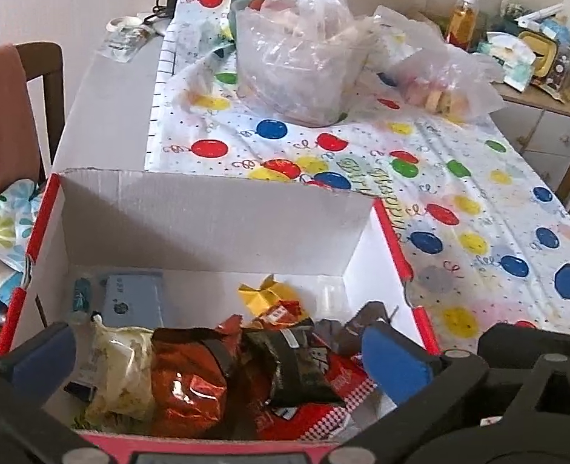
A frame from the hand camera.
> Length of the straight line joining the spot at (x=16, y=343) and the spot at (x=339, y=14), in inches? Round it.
24
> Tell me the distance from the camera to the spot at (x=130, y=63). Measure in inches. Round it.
29
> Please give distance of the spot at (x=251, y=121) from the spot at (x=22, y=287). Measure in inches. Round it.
18
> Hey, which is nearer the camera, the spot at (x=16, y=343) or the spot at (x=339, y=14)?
spot at (x=16, y=343)
